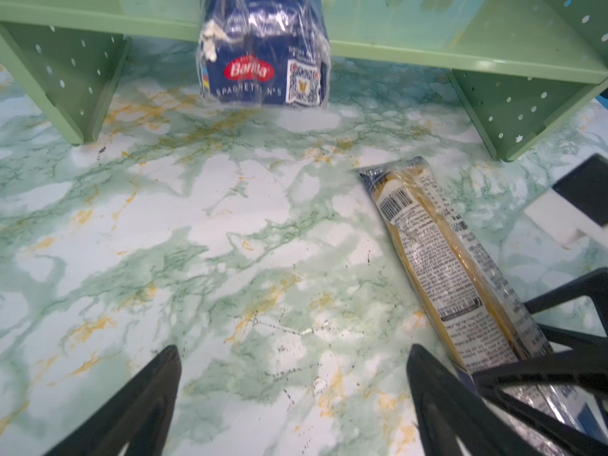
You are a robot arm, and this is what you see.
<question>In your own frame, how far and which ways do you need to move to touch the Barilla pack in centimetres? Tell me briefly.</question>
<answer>1.2 centimeters to the left, 9.5 centimeters up and 7.4 centimeters forward to get there.</answer>
